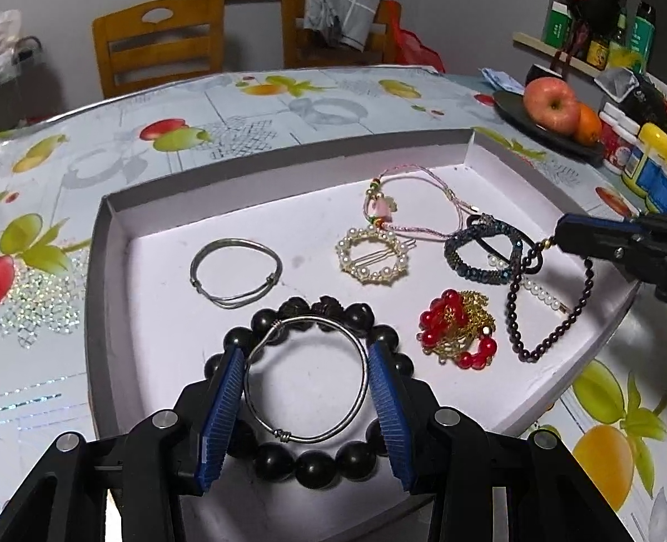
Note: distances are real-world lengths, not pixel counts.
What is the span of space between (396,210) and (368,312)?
0.323ft

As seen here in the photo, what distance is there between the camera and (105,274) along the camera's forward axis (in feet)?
0.455

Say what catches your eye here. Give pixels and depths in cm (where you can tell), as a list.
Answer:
- white tray (153, 325): 14.7 cm
- thin silver wire bangle (308, 439)
- pink cord bracelet (414, 205)
- apple (550, 103): 35.0 cm
- fruit-print cloth (30, 292): 14.8 cm
- blue braided bracelet (475, 253)

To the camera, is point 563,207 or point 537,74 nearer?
point 563,207

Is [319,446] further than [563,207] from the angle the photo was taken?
No

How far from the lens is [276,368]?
0.461 ft

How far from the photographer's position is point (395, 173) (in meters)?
0.258

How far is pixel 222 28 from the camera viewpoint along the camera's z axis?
0.800 meters

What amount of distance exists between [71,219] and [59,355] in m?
0.119

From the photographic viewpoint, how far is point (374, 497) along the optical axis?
107mm

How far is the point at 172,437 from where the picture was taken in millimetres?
69

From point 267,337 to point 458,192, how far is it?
192 mm

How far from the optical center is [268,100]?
36.7 centimetres

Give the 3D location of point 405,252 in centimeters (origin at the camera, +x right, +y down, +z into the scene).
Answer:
(4.3, -1.1, 20.0)

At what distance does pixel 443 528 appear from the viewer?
47 mm

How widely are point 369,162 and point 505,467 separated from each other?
21.5 cm

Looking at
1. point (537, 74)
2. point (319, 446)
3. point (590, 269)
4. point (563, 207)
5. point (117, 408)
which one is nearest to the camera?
point (117, 408)

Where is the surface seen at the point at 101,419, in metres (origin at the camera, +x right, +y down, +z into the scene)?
(-0.074, 0.049, 0.085)
